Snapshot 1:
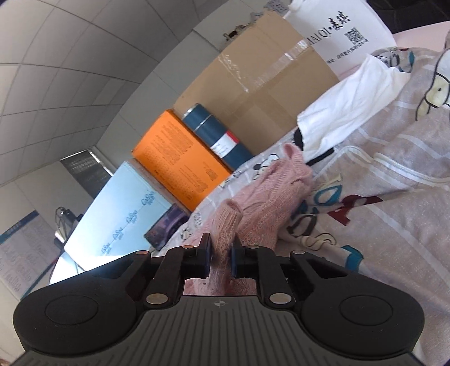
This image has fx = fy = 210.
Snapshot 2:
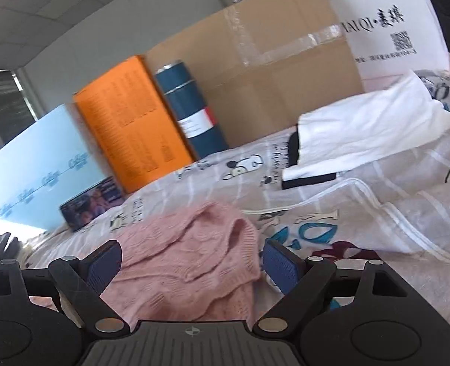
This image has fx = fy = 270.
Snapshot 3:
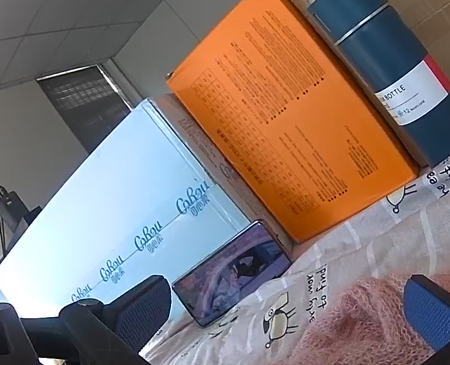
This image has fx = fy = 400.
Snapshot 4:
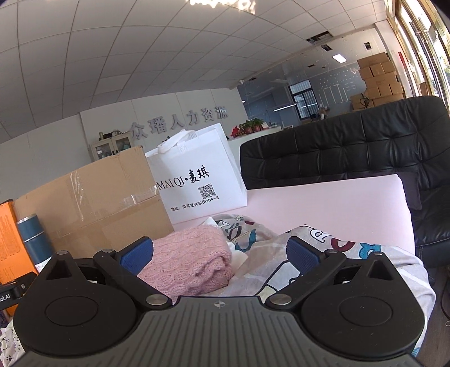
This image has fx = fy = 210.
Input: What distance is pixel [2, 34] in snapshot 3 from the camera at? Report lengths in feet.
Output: 8.5 feet.
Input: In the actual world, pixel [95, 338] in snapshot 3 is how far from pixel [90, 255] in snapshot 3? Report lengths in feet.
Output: 1.7 feet.
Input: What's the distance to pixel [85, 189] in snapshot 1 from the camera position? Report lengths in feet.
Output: 10.9 feet.
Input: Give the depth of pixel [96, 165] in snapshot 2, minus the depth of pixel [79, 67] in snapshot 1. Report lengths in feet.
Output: -4.1 feet.
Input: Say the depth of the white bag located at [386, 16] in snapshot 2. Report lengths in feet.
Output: 1.4 feet.
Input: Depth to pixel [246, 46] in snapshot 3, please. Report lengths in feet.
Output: 1.5 feet.
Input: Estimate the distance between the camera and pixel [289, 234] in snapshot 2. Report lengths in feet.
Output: 0.8 feet.
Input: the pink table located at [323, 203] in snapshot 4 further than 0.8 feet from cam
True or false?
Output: True.
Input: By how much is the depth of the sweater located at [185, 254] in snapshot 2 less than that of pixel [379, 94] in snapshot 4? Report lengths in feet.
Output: 6.8 feet.
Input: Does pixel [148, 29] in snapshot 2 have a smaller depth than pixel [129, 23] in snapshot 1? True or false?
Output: False.
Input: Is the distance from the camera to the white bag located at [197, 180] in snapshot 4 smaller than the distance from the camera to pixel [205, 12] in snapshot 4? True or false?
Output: True.
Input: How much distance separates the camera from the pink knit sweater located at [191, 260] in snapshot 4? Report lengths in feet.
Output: 0.9 feet.
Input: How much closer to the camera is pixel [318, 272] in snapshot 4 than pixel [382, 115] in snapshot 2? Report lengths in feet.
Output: 0.9 feet.
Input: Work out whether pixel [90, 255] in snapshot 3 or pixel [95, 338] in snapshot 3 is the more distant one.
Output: Pixel [90, 255] in snapshot 3.
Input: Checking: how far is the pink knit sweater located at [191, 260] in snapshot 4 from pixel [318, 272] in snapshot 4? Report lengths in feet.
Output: 0.7 feet.
